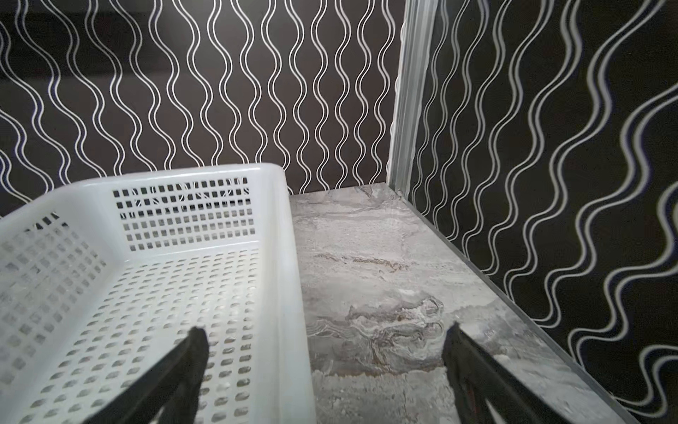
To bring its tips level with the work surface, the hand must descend 12.7 centimetres.
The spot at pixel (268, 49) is 23.6 centimetres above the work surface.
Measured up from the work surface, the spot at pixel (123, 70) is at 21.0 centimetres.
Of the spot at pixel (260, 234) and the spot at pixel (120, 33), the spot at pixel (260, 234) is lower.
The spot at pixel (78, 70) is 21.1 centimetres above the work surface.
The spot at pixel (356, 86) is 17.8 centimetres above the work surface.
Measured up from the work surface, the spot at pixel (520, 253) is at 1.8 centimetres.
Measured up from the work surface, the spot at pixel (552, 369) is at 0.0 centimetres.
